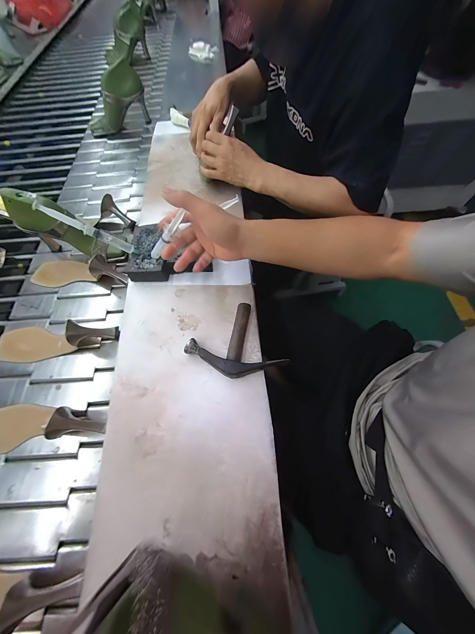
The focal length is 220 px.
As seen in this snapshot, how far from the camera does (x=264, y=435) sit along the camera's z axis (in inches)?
13.27

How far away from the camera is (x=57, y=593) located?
0.951 feet

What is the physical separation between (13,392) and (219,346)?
411 mm

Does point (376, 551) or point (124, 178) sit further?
point (124, 178)

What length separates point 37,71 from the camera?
117.3 centimetres

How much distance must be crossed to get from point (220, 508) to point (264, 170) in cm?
61.0

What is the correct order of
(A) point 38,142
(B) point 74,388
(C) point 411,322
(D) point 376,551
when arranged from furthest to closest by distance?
1. (A) point 38,142
2. (C) point 411,322
3. (B) point 74,388
4. (D) point 376,551

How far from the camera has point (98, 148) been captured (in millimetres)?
797

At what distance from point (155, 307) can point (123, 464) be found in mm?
256

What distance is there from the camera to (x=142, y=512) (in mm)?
292

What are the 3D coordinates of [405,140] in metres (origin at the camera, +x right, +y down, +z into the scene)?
(0.806, -0.848, 1.078)

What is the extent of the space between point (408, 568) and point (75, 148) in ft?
4.351

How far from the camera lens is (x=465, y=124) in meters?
1.008

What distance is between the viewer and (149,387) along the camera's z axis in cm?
36.8

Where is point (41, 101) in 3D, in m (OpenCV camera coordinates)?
(-0.888, -0.973, 1.016)

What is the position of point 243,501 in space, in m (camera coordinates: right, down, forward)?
(0.008, 0.249, 0.303)

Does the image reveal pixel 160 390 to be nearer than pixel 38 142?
Yes

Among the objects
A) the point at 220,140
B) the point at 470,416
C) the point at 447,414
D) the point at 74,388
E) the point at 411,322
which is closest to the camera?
the point at 470,416

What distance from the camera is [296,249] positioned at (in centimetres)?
35.4

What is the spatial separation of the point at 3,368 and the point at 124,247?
34.9 cm

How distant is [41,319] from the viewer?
1.638 ft

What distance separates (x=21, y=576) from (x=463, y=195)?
2.254m
